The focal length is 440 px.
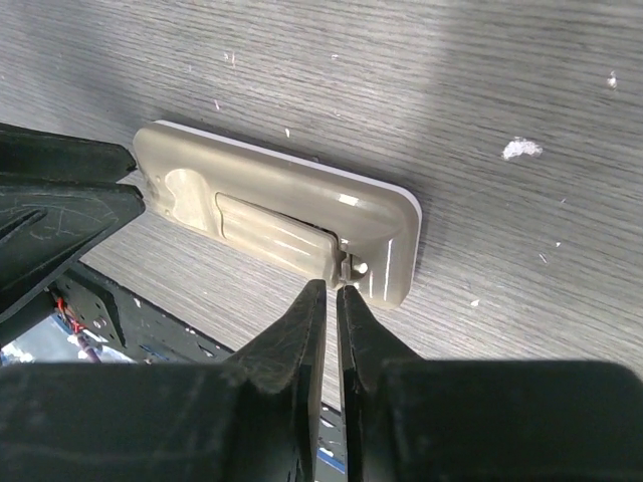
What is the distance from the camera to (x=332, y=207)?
0.483 feet

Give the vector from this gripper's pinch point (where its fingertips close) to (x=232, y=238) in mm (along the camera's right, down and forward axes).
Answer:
(-40, -18, 32)

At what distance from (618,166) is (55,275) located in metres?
0.20

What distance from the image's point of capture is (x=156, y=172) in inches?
7.52

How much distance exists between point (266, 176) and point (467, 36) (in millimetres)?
79

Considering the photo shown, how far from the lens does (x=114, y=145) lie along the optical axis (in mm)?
211

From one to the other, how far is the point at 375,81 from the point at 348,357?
0.289 feet

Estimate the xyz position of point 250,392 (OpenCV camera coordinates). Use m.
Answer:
(-0.007, 0.014, 0.041)

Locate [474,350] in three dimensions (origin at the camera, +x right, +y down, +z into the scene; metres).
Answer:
(0.062, 0.045, 0.173)

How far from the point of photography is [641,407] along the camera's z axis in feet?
0.10

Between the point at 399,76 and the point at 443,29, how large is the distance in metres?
0.02

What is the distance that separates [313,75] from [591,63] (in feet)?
0.27

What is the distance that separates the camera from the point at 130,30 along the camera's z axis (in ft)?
0.59

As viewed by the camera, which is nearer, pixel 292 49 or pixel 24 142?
pixel 292 49

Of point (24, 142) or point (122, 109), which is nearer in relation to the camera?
point (24, 142)

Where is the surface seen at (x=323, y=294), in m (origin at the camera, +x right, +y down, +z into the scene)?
(0.001, 0.016, 0.131)

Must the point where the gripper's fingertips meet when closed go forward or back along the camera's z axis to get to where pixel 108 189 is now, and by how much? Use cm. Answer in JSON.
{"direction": "forward", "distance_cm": 2.9}

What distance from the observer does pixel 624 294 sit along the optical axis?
127 millimetres

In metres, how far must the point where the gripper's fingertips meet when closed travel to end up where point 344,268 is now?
0.01

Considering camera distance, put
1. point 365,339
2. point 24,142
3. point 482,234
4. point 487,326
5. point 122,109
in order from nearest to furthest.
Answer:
point 365,339, point 482,234, point 487,326, point 24,142, point 122,109

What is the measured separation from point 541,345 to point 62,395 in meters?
0.16

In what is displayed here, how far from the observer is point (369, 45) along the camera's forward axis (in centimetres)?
12.9

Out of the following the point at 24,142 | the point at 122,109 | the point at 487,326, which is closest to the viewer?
the point at 487,326

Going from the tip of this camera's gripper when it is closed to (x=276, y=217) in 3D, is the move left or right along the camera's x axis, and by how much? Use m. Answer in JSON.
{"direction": "left", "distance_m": 0.019}

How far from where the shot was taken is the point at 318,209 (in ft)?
0.49

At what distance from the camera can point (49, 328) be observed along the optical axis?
521mm
